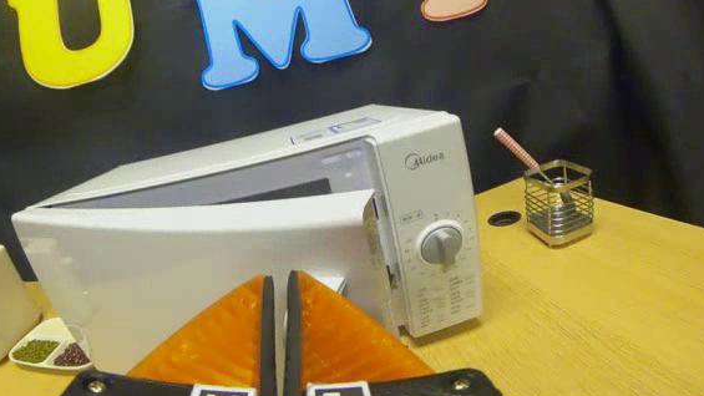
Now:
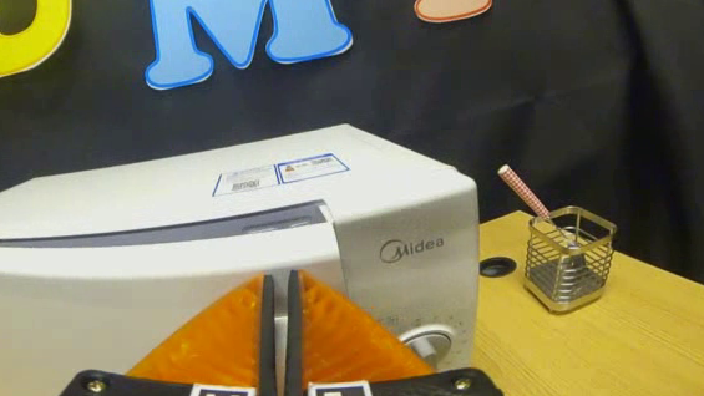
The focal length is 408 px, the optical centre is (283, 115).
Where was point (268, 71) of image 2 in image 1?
[304, 70]
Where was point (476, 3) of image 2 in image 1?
[473, 1]
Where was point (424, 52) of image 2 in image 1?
[433, 47]
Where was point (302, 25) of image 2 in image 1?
[329, 30]
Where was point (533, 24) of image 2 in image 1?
[524, 16]
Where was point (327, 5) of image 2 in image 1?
[348, 12]
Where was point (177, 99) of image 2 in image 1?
[231, 96]
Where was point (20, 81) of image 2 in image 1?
[89, 90]
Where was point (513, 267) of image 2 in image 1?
[518, 217]
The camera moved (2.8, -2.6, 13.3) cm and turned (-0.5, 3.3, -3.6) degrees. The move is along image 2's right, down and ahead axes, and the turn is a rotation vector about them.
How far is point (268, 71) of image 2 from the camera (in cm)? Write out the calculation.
In image 1: (304, 70)
Lens distortion: too large to triangulate
Estimated depth ≈ 62.6 cm
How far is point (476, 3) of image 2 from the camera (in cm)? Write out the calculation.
In image 1: (473, 1)
Lens distortion: too large to triangulate
Estimated depth ≈ 61.3 cm
